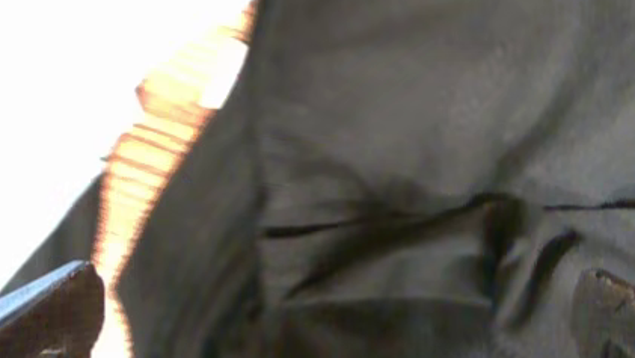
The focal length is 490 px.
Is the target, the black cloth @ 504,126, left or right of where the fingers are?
right
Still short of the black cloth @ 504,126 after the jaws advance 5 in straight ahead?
no
